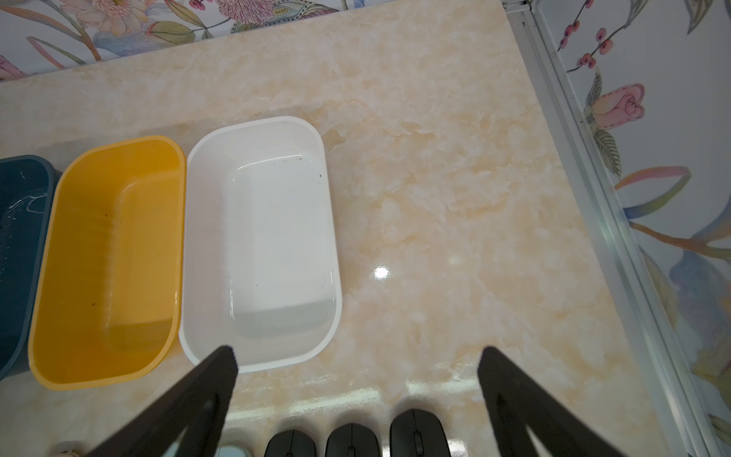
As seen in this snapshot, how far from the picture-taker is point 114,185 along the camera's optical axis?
34.7 cm

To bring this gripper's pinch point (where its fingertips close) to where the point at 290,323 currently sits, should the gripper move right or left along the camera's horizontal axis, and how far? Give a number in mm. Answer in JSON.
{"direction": "left", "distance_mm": 80}

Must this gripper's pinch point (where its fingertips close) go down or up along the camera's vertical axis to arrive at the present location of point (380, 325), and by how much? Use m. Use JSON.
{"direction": "down", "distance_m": 0.064}

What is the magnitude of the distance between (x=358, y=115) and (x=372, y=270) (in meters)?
0.205

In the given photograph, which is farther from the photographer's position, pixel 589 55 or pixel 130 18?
pixel 130 18

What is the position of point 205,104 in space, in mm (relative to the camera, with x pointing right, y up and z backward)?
(-235, 166, -394)

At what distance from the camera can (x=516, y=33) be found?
1.301ft

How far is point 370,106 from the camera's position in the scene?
1.211 feet

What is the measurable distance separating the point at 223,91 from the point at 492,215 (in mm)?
425

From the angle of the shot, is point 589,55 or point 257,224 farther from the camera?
point 589,55

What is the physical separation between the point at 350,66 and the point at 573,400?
47.2 cm

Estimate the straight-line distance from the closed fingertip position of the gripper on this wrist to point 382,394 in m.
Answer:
0.224

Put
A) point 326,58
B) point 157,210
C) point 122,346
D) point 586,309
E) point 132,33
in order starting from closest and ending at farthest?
1. point 586,309
2. point 122,346
3. point 157,210
4. point 326,58
5. point 132,33

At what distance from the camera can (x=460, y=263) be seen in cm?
30.4

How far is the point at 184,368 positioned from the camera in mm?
301

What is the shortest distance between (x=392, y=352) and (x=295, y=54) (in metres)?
0.422

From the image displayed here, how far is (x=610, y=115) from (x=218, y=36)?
2.060 feet

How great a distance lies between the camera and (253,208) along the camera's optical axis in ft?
1.117

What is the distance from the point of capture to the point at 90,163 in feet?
1.033

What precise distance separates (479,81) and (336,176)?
0.787 ft

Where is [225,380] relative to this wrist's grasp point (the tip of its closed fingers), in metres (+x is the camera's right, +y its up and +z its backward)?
(-0.048, -0.003, 0.004)

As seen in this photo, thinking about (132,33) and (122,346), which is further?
(132,33)

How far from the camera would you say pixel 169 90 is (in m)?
0.407

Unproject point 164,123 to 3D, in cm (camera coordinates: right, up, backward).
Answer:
(-29.6, 13.6, -39.2)

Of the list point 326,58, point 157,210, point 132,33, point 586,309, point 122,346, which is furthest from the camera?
point 132,33

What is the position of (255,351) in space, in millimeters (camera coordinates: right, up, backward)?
(-109, -132, -274)

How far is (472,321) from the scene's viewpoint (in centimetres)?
28.8
